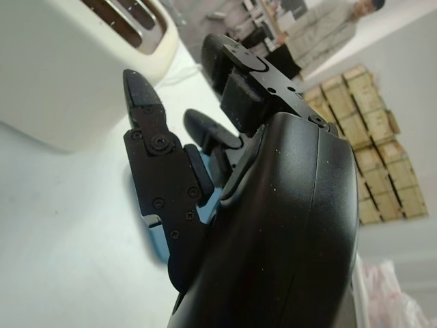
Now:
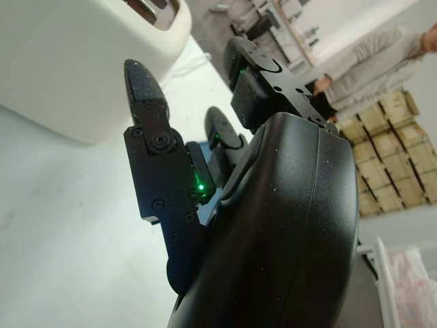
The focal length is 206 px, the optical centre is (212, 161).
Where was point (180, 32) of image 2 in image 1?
[166, 52]
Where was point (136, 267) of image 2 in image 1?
[108, 276]
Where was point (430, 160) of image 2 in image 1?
[408, 177]
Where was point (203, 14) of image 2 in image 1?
[200, 20]
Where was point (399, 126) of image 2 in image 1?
[380, 142]
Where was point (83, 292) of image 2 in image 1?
[53, 300]
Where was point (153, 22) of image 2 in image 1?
[138, 45]
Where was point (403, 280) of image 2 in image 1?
[376, 292]
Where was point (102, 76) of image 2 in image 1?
[85, 91]
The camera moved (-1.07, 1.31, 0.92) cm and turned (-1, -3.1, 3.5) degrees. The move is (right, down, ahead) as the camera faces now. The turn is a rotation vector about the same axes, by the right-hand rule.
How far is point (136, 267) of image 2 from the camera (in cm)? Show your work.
Same point in image 1: (108, 276)
Lens distortion: small
Without the rotation = (108, 276) rotated by (1, 3.1, -3.5) degrees = (129, 274)
Shift in x = 129 - 136 = -7 px, too small to triangulate
Depth by eye ≈ 22.8 cm
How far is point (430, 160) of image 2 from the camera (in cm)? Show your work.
Same point in image 1: (408, 177)
Lens distortion: too large to triangulate
Depth by eye ≈ 248.1 cm
